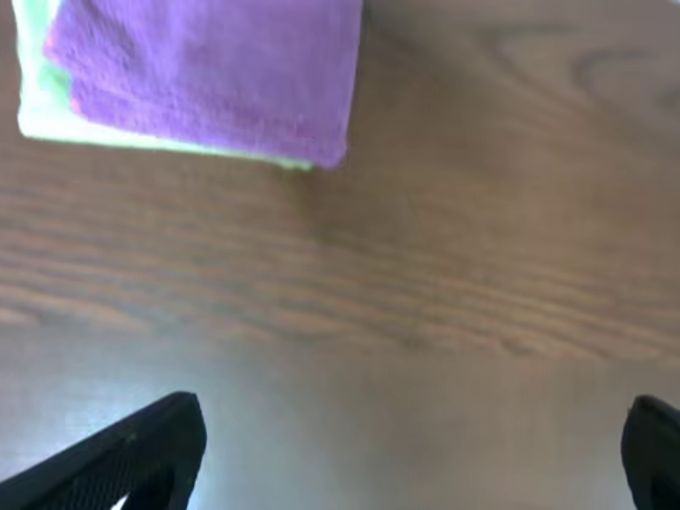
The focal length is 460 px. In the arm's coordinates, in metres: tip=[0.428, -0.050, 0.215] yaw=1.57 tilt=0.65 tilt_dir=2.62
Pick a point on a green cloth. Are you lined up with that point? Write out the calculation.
Green cloth: pixel (47, 119)
Spot straight below the gripper: (286, 335)
Error right in the picture ≈ -0.129 m
Error up in the picture ≈ 0.116 m
Picture right, in the arm's axes = (cos(yaw), sin(yaw)) = (cos(1.57), sin(1.57)) = (0.001, 1.000)
Picture up, in the arm's axes = (-sin(yaw), cos(yaw)) = (-1.000, 0.001)
Move = error right × picture right + error up × picture up = -0.129 × (0.001, 1.000) + 0.116 × (-1.000, 0.001) = (-0.116, -0.129) m
New position = tip + move = (0.428, -0.050) + (-0.116, -0.129) = (0.312, -0.179) m
Distance to move = √((-0.116)² + (-0.129)²) = 0.173 m
Lined up (within 0.02 m)? 0.173 ≥ 0.02, so no
